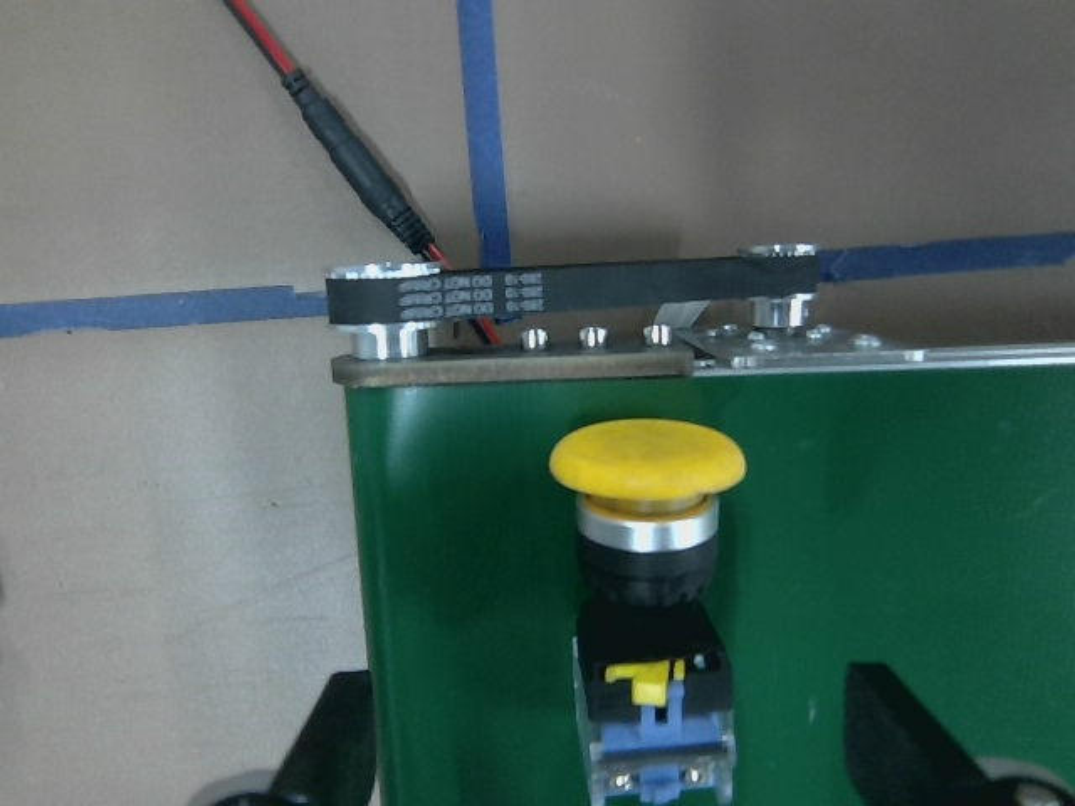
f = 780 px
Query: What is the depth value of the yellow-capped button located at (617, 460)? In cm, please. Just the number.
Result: 16.3
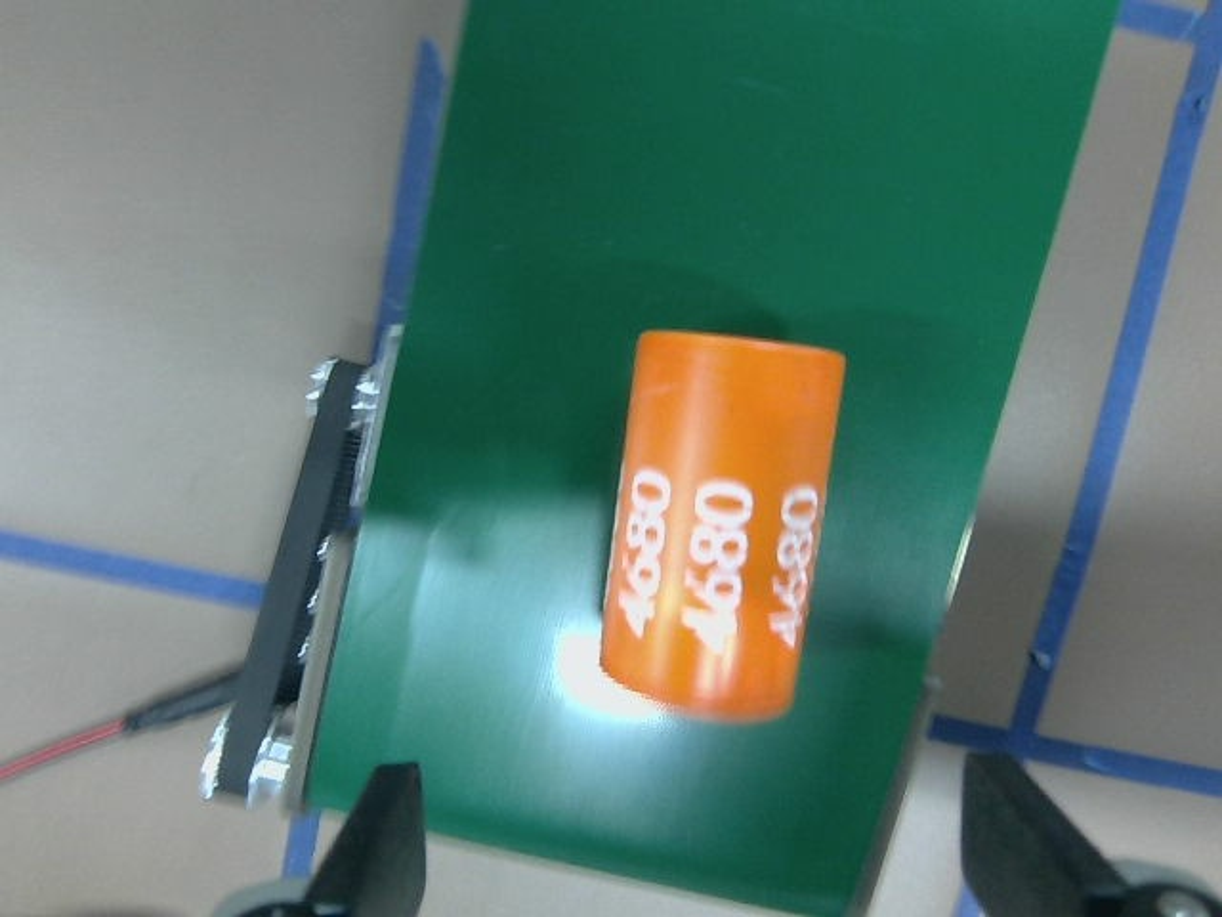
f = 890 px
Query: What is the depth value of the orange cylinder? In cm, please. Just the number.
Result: 17.3
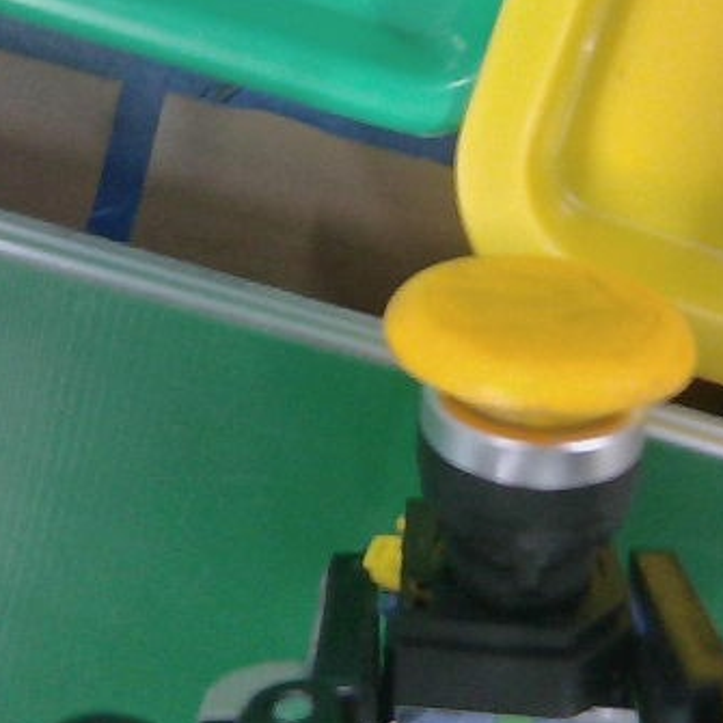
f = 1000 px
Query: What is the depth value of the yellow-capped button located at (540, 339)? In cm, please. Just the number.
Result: 13.0
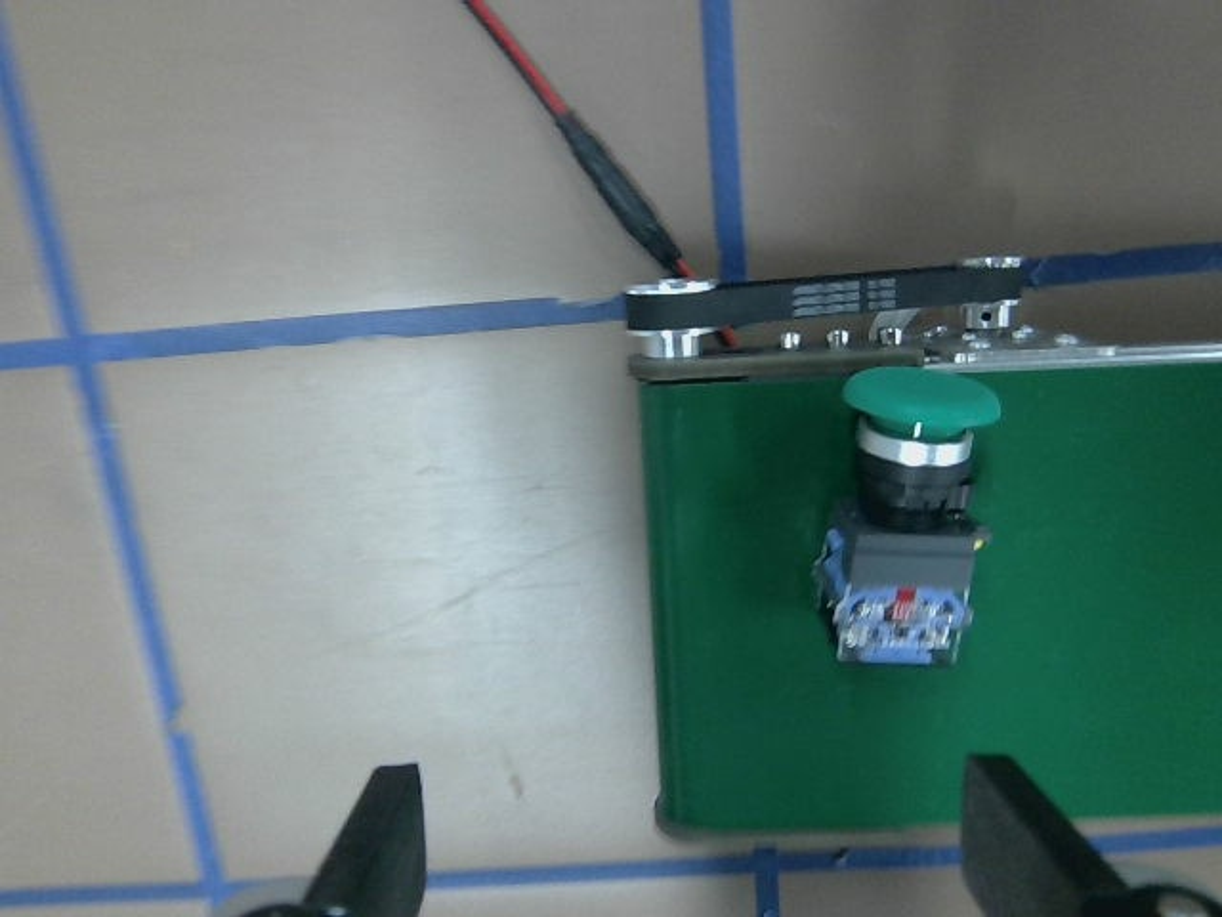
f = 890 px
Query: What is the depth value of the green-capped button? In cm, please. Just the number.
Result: 22.9
